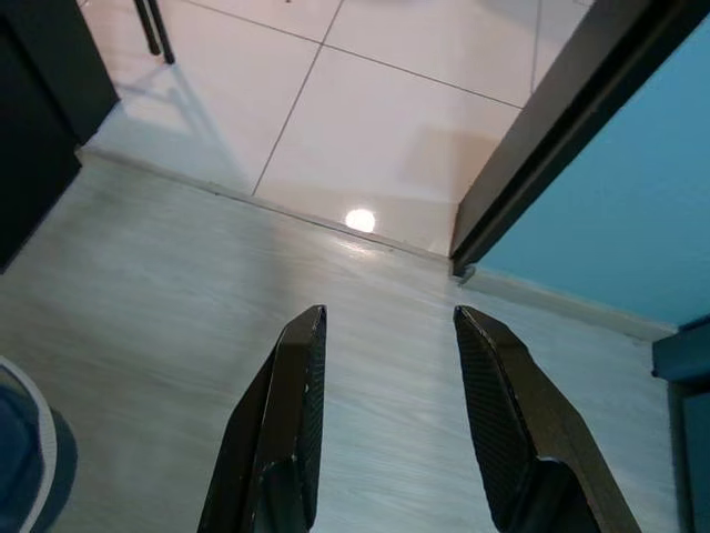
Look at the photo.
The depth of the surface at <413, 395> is 77.8 centimetres.
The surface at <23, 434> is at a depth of 51.9 centimetres.
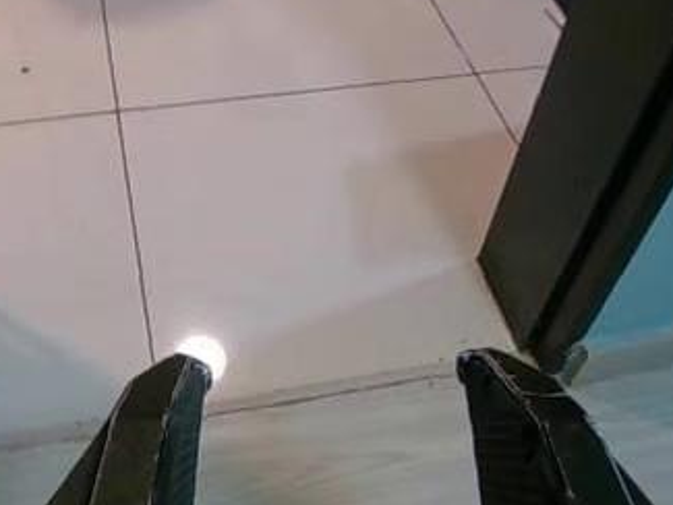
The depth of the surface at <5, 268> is 100.6 centimetres.
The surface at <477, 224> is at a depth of 112.2 centimetres.
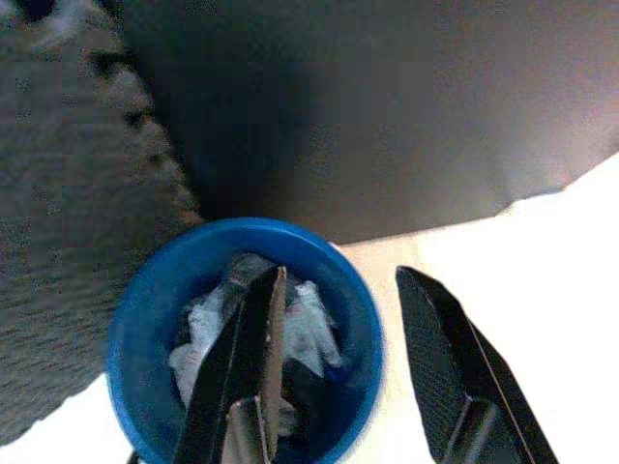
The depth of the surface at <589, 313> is 68.5 centimetres.
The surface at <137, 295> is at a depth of 42.9 centimetres.
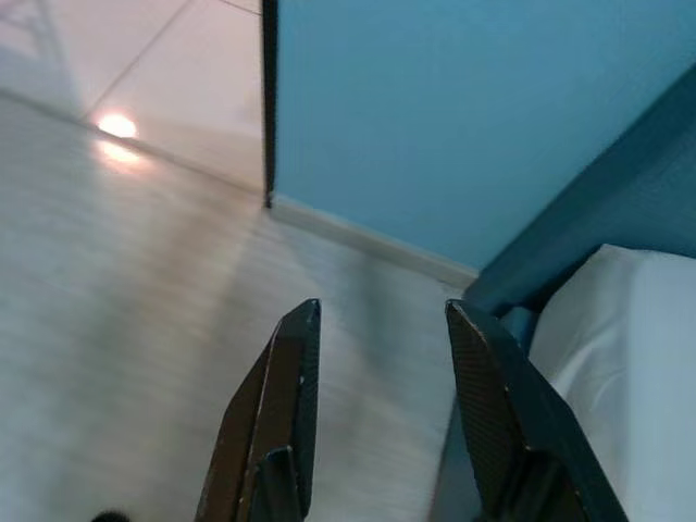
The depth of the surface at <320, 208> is 83.7 centimetres.
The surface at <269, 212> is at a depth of 90.6 centimetres.
